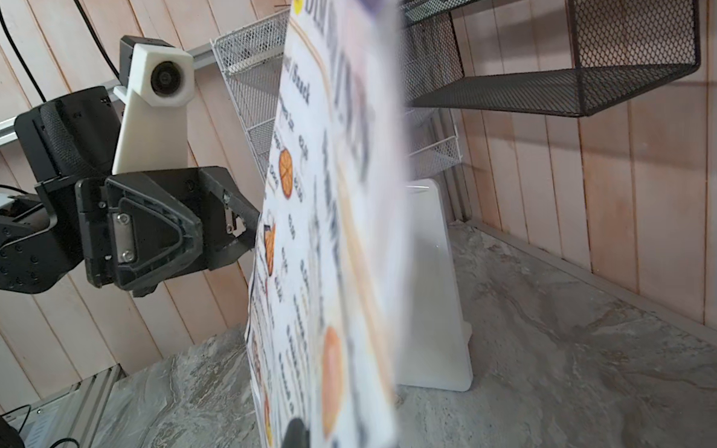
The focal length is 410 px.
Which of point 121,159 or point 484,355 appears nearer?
point 121,159

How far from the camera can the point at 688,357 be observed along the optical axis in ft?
1.410

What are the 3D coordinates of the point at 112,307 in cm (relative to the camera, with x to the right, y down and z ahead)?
(-44.3, 14.0, 68.5)

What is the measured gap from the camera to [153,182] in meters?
0.219

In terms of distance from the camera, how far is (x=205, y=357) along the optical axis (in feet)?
2.186

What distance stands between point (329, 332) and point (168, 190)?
0.590 ft

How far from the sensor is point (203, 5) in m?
0.621

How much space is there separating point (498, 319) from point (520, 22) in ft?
1.181

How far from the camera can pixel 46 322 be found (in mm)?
657

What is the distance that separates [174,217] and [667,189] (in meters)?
0.495

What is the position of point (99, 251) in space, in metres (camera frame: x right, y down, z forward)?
(-0.156, 0.015, 0.228)

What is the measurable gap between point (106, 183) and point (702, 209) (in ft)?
1.743

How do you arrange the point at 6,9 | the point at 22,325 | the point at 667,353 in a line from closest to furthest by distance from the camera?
the point at 667,353 → the point at 6,9 → the point at 22,325

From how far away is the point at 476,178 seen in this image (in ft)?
2.504

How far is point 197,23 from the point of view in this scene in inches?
24.61

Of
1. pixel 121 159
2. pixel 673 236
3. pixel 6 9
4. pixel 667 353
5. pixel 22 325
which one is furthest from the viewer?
pixel 22 325

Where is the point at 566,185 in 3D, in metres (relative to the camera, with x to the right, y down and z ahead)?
(0.278, -0.050, 0.583)

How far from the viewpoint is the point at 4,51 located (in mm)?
550

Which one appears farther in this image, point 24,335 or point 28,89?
point 24,335

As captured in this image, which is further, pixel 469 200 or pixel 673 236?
pixel 469 200

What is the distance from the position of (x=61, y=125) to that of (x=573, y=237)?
2.020 feet

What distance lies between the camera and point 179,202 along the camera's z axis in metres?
0.215

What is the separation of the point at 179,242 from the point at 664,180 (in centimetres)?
48.9
